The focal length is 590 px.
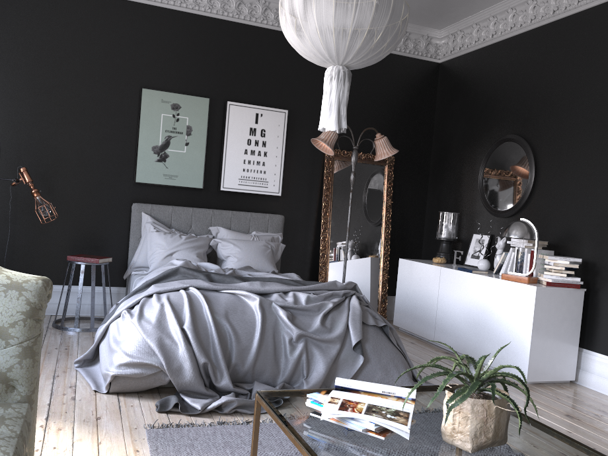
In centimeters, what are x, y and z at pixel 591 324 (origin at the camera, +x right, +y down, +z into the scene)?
(261, 87, 529)

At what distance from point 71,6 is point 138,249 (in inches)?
106

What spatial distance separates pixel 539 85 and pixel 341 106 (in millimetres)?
3570

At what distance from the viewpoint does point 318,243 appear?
7.50m

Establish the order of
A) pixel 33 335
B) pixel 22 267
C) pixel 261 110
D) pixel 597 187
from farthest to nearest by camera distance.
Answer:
pixel 261 110
pixel 22 267
pixel 597 187
pixel 33 335

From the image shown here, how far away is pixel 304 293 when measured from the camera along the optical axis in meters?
4.76

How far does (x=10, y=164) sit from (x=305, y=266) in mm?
3550

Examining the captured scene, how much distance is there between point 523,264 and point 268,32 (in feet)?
13.2

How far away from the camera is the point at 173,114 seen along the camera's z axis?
674cm

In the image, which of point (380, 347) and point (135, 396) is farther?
point (380, 347)

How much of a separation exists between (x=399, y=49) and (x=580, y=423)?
518 centimetres

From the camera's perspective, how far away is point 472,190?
279 inches

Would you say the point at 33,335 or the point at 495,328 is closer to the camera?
the point at 33,335

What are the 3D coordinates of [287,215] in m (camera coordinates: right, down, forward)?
(-0.20, -0.15, 7.33)

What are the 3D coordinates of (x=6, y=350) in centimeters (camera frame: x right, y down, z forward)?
(-130, 54, 256)

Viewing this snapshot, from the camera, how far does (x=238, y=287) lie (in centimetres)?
482

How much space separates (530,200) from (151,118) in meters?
4.24

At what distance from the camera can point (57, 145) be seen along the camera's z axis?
6378mm

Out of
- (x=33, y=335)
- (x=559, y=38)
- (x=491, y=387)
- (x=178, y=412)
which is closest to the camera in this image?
(x=491, y=387)

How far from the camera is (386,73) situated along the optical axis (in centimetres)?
770

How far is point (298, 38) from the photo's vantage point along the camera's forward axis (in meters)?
3.40

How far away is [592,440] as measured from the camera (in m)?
3.88

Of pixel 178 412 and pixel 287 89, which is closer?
pixel 178 412
